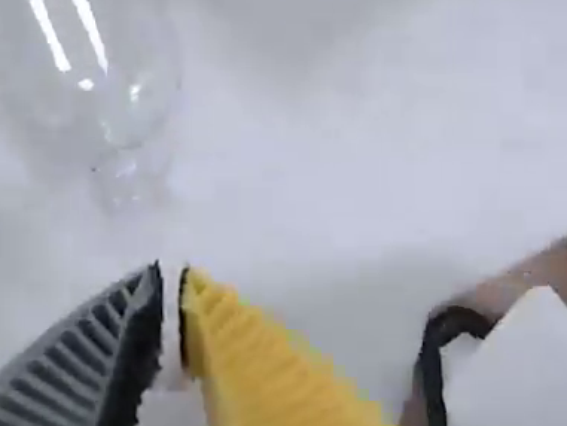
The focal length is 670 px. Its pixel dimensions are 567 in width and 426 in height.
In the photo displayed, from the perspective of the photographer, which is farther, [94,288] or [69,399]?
[94,288]

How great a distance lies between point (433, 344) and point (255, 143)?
0.077m

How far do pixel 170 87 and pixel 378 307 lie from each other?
0.088m

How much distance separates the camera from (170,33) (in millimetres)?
164

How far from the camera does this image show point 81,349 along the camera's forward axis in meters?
0.106

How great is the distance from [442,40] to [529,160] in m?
0.042

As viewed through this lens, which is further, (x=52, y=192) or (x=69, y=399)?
(x=52, y=192)

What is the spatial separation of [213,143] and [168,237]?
30mm

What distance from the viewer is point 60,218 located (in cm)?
18.2

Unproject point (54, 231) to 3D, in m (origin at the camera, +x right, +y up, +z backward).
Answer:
(-0.064, -0.005, -0.183)

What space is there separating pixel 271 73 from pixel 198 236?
0.163 ft

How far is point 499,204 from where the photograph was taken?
0.192 metres

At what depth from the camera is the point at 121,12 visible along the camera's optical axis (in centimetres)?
16.1

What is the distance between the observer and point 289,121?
0.579 feet

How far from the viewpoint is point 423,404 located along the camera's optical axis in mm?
217

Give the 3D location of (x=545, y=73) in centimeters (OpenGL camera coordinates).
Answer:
(6.7, 3.6, -18.0)

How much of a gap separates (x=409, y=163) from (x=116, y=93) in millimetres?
80

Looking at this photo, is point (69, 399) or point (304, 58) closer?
point (69, 399)

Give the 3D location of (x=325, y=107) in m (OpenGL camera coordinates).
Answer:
(0.011, 0.027, -0.176)

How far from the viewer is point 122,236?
0.608ft

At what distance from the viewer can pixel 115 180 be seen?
0.179 meters
